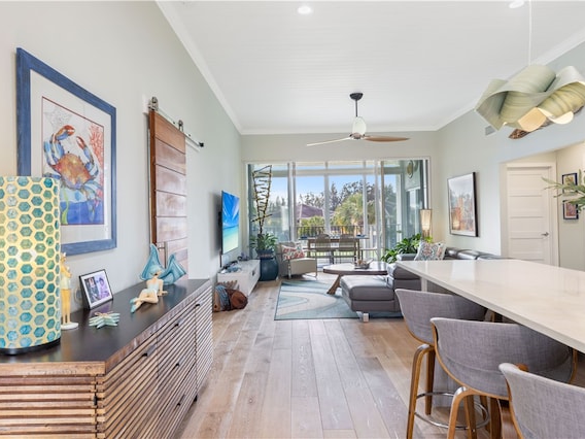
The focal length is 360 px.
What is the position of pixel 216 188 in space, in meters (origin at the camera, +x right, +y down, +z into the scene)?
(-1.06, -0.44, 5.02)

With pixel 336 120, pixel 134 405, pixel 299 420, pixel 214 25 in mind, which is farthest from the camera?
pixel 336 120

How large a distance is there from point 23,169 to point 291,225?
6342 millimetres

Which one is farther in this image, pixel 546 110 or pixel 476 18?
pixel 476 18

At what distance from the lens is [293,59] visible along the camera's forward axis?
4047mm

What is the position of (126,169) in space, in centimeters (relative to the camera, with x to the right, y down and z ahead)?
(-107, -32, 231)

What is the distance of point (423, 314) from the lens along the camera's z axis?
1834 millimetres

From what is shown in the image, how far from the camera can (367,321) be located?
13.5 ft

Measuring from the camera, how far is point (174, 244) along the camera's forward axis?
3.05 meters

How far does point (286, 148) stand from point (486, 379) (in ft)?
20.8

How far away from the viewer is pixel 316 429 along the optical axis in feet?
6.62

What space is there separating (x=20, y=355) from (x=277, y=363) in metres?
2.08

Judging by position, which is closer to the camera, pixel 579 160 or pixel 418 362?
pixel 418 362

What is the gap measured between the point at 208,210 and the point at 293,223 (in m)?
3.33

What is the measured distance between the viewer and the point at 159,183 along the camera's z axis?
2711mm

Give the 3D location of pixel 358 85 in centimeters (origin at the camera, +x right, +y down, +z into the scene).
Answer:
(90, -182, 490)

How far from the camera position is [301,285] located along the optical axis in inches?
250

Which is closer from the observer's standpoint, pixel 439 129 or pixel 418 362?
pixel 418 362

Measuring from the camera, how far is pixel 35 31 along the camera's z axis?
1.51m

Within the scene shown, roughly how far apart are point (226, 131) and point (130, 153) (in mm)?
3493

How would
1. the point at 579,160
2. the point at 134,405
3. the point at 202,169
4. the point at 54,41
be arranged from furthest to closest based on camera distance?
the point at 579,160
the point at 202,169
the point at 54,41
the point at 134,405

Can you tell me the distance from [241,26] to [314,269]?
15.7ft

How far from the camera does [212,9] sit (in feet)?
10.0
